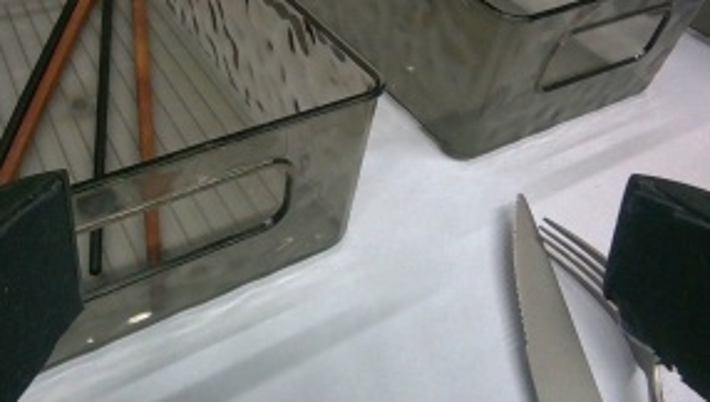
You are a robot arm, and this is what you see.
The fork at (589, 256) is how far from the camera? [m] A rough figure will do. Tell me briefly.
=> Seen from the camera, the fork at (589, 256) lies at a depth of 0.23 metres.
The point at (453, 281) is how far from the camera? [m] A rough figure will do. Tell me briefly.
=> Seen from the camera, the point at (453, 281) lies at a depth of 0.22 metres.
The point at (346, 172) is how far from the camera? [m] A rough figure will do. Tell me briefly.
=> Seen from the camera, the point at (346, 172) lies at a depth of 0.19 metres.
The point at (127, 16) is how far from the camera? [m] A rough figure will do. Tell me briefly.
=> Seen from the camera, the point at (127, 16) lies at a depth of 0.31 metres.
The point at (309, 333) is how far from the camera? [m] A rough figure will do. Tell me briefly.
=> Seen from the camera, the point at (309, 333) lies at a depth of 0.19 metres.
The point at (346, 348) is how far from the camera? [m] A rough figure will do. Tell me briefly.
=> Seen from the camera, the point at (346, 348) lies at a depth of 0.19 metres.
